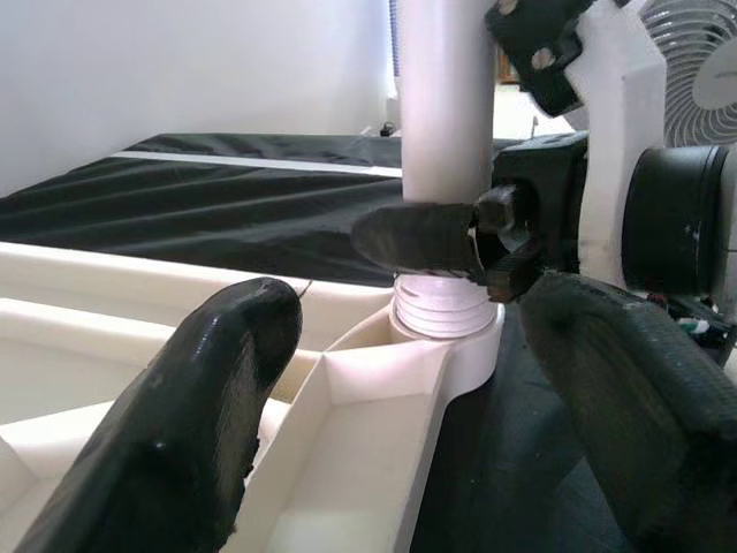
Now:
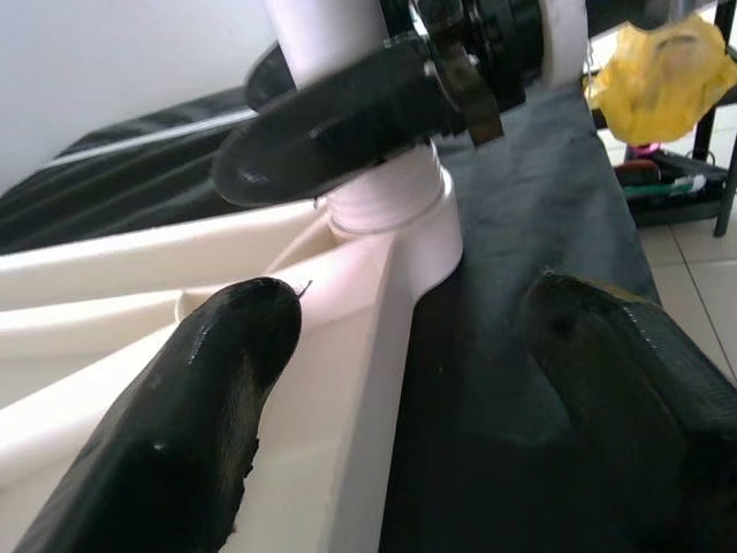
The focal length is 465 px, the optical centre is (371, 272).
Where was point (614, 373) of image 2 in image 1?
on the gripper
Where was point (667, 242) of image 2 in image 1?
hidden
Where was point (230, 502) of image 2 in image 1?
on the gripper
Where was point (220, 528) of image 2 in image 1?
on the gripper
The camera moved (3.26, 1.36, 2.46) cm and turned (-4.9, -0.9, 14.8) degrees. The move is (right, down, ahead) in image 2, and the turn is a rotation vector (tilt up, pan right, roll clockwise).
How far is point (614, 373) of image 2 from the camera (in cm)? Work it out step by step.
Match in image 1: it moves with the camera, so can't triangulate
Depth by eye ~ 7.0 cm
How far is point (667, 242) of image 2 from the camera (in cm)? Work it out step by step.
Match in image 1: hidden, so can't triangulate
Depth by eye ~ 93.0 cm
